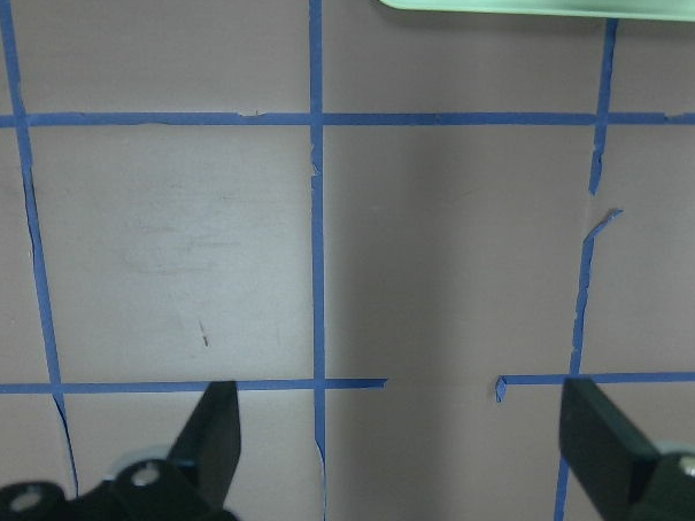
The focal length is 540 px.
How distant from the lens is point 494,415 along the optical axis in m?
0.511

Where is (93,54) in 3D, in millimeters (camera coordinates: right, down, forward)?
(-200, -163, 428)

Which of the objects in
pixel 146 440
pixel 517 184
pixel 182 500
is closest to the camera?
pixel 182 500

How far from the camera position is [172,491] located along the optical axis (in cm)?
9.5

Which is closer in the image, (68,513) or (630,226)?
(68,513)

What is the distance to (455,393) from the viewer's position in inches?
19.85

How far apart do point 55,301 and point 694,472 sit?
49.7 centimetres

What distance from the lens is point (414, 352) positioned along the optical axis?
494 mm

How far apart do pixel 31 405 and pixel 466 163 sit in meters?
0.451

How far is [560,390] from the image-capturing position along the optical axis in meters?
0.506

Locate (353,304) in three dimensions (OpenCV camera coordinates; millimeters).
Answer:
(5, 40, 482)

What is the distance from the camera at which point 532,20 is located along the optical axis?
426 mm

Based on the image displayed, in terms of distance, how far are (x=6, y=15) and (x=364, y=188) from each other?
0.310 metres

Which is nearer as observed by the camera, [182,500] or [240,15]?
[182,500]

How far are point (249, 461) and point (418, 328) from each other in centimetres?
20.9

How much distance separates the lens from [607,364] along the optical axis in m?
0.499

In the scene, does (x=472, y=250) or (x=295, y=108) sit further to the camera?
(x=472, y=250)

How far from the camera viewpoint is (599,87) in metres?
0.439

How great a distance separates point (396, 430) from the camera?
0.513 metres

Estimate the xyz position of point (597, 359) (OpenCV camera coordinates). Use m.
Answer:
(0.235, 0.093, 0.498)

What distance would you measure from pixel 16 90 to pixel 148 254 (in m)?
0.164

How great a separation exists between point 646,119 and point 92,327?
0.512 metres

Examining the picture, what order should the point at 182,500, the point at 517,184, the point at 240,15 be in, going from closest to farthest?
the point at 182,500
the point at 240,15
the point at 517,184
